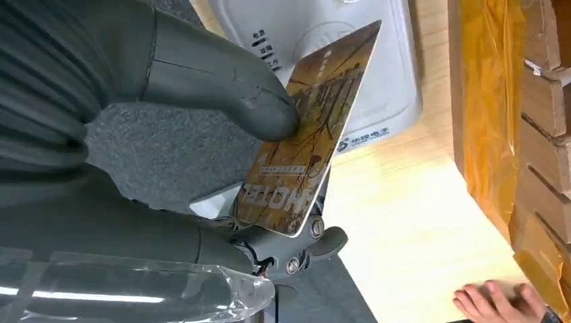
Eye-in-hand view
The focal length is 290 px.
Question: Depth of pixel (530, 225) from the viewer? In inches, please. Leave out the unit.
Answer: 5.9

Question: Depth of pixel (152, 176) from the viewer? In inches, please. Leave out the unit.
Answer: 49.7

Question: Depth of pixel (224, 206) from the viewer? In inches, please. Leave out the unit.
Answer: 52.2

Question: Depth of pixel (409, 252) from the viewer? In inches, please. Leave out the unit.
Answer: 13.2

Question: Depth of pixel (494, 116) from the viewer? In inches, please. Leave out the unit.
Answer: 5.8

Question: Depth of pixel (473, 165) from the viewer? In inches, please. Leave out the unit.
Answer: 7.5

